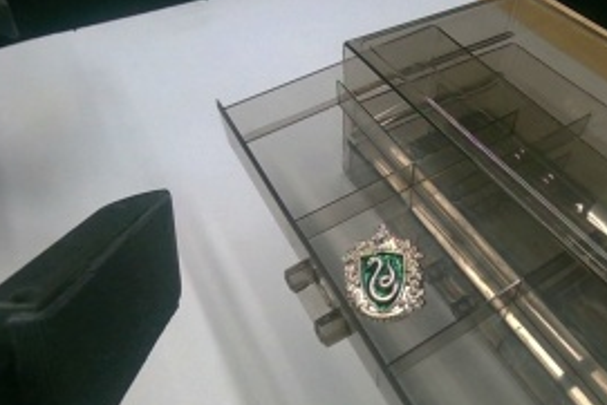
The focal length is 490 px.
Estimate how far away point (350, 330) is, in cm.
17.7
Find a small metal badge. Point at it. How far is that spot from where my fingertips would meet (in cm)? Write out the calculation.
Where the fingertips would meet: at (380, 207), depth ~ 11.2 cm
Small metal badge: at (384, 269), depth ~ 19.8 cm
Ahead = object depth - fingertip depth = 19.8 - 11.2 = 8.6 cm
Right of the fingertips ~ 0.8 cm
Down from the fingertips ~ 3.0 cm
Distance = sqrt(ahead**2 + right**2 + down**2) = sqrt(8.6**2 + 0.8**2 + 3.0**2) = 9.1 cm
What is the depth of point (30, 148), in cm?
35.3
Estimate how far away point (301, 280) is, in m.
0.19
